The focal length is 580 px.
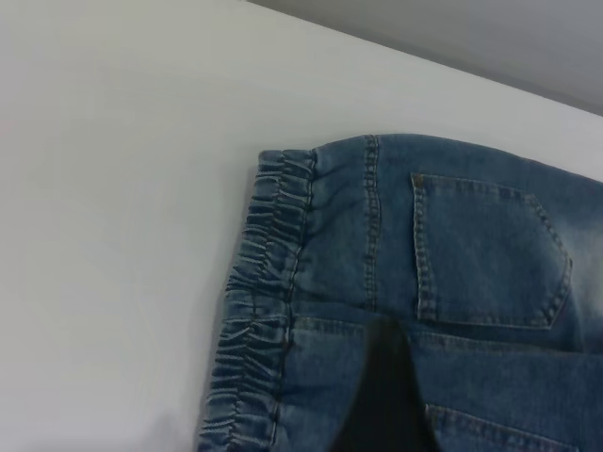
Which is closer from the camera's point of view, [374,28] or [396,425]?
[396,425]

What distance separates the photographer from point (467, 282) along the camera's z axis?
0.429 m

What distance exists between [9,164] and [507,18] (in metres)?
0.431

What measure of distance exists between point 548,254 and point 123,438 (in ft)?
1.111

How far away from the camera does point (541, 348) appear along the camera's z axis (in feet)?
1.349

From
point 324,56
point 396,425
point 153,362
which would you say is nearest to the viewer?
point 396,425

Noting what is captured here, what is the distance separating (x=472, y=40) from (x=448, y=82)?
0.060 meters

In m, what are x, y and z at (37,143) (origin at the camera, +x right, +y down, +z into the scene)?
(-0.179, -0.060, 0.387)

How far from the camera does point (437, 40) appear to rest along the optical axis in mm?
557

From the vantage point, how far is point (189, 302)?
0.372 metres

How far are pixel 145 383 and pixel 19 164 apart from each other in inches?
6.50

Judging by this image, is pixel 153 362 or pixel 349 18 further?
pixel 349 18

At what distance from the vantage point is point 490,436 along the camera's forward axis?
1.254 ft

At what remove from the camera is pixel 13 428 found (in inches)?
12.44

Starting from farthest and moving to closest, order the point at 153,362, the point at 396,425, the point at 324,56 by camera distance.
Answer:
the point at 324,56 > the point at 153,362 > the point at 396,425

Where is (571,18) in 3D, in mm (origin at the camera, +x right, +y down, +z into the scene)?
(237, -194, 524)

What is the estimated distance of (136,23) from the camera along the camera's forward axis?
450mm

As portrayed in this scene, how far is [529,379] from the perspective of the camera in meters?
0.396

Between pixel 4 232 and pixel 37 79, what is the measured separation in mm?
117

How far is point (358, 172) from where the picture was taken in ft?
1.414

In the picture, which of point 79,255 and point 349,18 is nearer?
point 79,255

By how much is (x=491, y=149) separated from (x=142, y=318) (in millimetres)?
313

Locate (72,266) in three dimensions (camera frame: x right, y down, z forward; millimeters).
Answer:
(-146, 21, 360)
